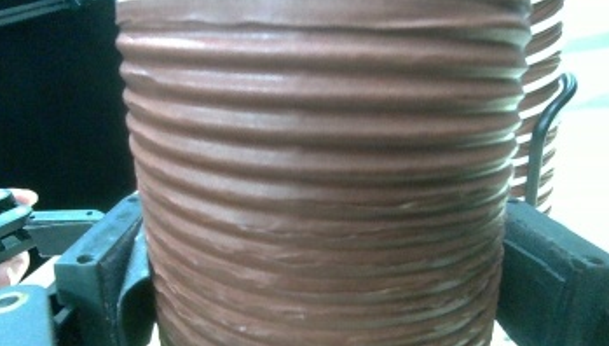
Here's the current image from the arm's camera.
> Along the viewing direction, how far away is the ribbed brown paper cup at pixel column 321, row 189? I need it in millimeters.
The ribbed brown paper cup at pixel column 321, row 189 sits about 51 mm away.
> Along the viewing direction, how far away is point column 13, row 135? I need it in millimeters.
Point column 13, row 135 sits about 1079 mm away.
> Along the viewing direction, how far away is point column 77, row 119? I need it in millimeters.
Point column 77, row 119 sits about 1221 mm away.
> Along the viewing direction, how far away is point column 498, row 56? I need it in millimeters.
Point column 498, row 56 sits about 54 mm away.
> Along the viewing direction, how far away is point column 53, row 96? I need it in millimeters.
Point column 53, row 96 sits about 1160 mm away.
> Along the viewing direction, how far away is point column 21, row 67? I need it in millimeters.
Point column 21, row 67 sits about 1085 mm away.
